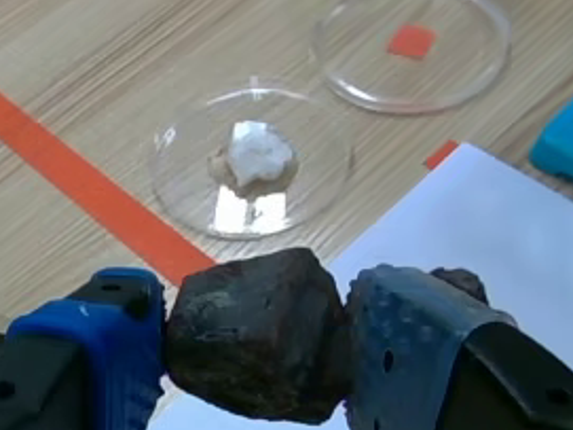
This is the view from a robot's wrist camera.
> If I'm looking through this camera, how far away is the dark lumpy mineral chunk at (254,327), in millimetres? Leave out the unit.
121
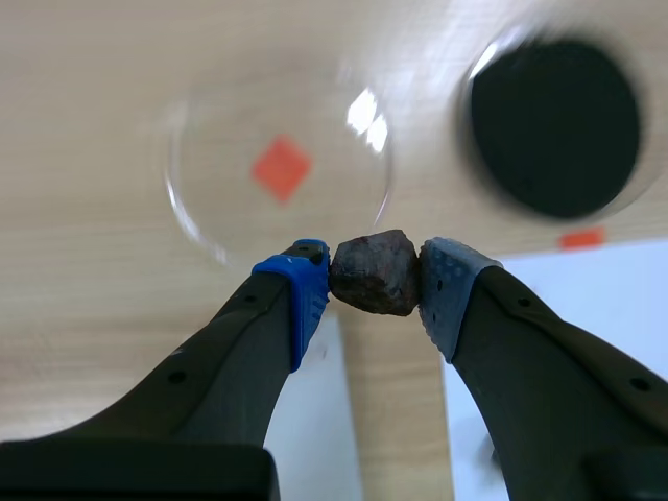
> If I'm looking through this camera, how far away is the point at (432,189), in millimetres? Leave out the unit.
167
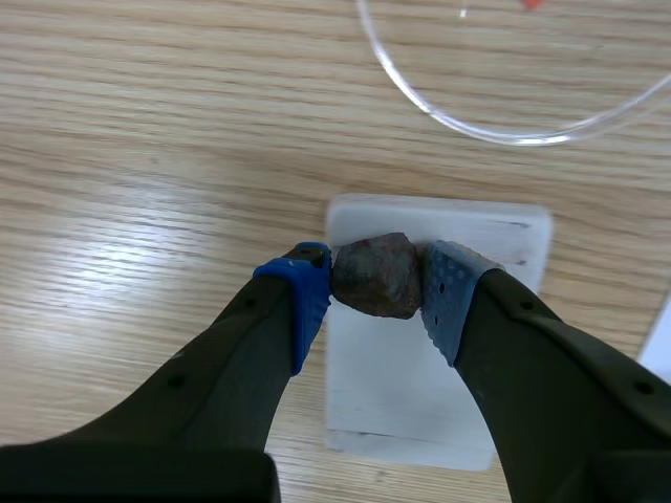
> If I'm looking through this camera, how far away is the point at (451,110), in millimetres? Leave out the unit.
107
